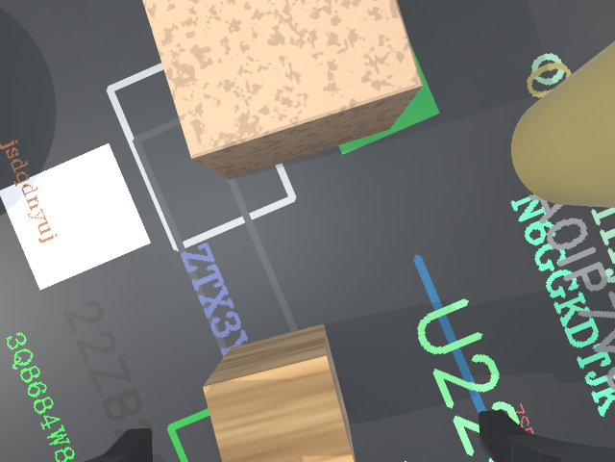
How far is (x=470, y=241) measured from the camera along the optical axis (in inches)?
6.43

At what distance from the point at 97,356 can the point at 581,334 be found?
8.03 inches

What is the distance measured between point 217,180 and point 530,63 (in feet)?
0.457

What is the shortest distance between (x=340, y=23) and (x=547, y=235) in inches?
4.73

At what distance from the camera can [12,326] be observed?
16.7cm

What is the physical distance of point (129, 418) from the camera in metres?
0.167

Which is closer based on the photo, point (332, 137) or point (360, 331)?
point (332, 137)

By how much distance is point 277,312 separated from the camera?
0.542ft

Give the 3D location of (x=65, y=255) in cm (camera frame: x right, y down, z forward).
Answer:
(-10.3, 1.0, 16.7)

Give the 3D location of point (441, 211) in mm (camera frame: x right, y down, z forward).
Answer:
(56, -8, 163)

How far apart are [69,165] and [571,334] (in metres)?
0.223

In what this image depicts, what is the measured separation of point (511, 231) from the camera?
163mm

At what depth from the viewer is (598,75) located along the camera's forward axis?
0.108 m

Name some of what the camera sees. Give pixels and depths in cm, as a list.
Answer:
- block (280, 401): 12.4 cm
- box (282, 75): 11.2 cm

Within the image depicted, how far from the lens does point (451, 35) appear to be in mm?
163

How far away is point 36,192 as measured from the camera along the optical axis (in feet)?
0.547
